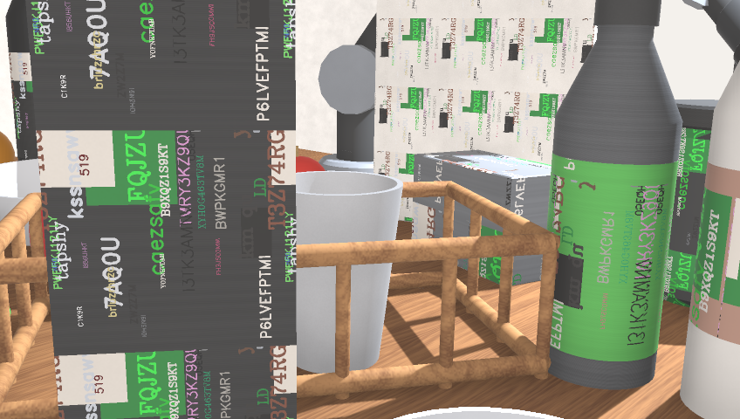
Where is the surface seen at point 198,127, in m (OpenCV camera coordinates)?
(-0.050, -0.024, 0.215)

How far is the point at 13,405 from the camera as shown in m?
0.312

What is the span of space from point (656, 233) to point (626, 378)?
0.074 metres

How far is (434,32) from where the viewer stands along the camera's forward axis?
0.654 meters

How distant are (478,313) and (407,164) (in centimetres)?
27.3

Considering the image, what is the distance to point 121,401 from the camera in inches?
9.05

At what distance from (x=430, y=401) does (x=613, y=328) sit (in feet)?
0.313

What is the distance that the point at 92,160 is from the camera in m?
0.213

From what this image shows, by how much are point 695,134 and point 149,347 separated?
0.368 m

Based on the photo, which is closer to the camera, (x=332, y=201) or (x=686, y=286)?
(x=332, y=201)

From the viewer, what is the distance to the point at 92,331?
0.224m

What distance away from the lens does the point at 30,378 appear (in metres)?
0.363

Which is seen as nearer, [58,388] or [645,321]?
[58,388]

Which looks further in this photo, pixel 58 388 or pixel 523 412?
pixel 523 412

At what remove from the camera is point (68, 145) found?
0.691 ft

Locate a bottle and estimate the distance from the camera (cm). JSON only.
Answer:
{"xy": [613, 203], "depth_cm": 34.3}

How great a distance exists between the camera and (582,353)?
0.363m

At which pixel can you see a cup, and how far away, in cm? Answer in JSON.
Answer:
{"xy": [366, 279], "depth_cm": 36.2}

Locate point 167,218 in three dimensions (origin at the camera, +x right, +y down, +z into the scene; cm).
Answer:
(-6.1, 0.3, 22.0)
